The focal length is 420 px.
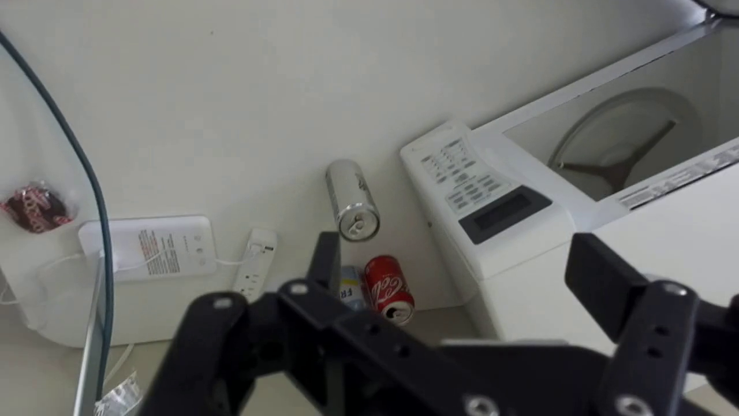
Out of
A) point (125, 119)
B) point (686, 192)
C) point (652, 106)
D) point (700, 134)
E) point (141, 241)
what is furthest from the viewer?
point (700, 134)

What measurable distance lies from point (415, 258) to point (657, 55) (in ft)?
1.640

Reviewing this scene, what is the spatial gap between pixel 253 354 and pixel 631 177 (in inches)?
32.13

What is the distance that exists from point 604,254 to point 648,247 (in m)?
0.331

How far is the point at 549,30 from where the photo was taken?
61.2 cm

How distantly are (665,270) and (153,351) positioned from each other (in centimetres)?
77.8

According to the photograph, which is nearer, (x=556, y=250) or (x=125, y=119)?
(x=556, y=250)

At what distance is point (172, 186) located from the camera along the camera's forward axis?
62.2cm

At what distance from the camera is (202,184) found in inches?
24.71

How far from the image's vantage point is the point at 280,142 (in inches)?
24.31

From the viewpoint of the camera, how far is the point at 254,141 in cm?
60.9

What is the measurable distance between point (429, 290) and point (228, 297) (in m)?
0.744

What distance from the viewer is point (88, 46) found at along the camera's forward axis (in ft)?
1.684

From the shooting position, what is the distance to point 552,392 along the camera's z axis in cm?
8.2

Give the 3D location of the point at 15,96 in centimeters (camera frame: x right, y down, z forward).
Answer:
(-44.0, -14.1, 52.3)

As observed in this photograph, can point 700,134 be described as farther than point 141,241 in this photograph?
Yes

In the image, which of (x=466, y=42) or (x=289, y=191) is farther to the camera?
(x=289, y=191)

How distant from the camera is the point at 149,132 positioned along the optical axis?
577mm

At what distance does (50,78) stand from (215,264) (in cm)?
33.4

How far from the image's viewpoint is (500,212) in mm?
427

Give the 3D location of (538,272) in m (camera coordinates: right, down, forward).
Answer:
(0.161, 0.059, 0.407)

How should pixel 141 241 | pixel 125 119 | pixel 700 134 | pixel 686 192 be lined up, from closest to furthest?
pixel 686 192 → pixel 125 119 → pixel 141 241 → pixel 700 134

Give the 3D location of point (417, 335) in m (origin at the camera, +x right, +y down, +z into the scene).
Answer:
(0.087, 0.236, 0.802)
